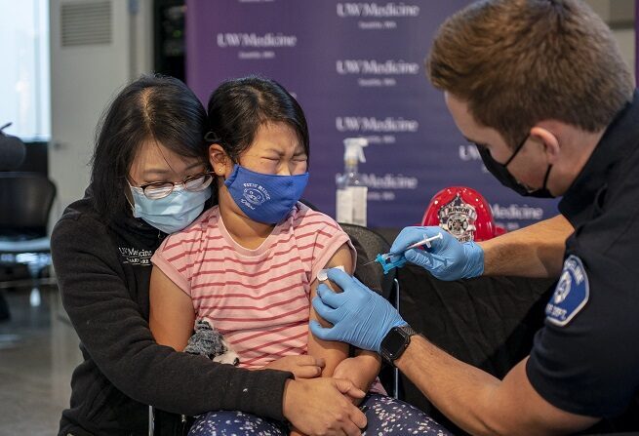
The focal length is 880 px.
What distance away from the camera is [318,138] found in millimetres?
4754

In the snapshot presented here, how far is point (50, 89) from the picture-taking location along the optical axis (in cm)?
658

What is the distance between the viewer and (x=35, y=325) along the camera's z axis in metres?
5.66

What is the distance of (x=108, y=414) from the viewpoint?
6.30ft

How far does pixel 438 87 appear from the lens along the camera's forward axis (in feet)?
5.01

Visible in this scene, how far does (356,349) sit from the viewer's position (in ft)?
6.12

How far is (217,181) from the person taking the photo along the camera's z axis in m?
1.95

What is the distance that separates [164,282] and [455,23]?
2.70 feet

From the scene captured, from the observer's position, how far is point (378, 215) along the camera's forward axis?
4809 millimetres

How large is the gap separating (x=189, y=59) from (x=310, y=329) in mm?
3347

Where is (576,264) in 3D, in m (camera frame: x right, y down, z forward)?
(0.40, 0.07, 1.37)

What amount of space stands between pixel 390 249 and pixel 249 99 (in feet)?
1.54

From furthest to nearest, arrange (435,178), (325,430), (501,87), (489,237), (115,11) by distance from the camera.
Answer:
(115,11) > (435,178) > (489,237) > (325,430) > (501,87)

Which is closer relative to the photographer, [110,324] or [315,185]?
[110,324]

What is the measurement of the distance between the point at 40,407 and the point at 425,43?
103 inches

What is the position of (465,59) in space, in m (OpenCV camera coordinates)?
(0.24, -0.26, 1.42)

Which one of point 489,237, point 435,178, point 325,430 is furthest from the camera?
point 435,178

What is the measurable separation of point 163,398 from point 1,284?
5.30 meters

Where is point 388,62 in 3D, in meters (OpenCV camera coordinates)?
(0.37, -0.82, 4.67)

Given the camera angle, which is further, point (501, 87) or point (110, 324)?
point (110, 324)

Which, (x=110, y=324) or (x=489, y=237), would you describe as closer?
(x=110, y=324)

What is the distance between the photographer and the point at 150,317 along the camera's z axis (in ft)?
6.20

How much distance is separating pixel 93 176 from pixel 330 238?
528mm
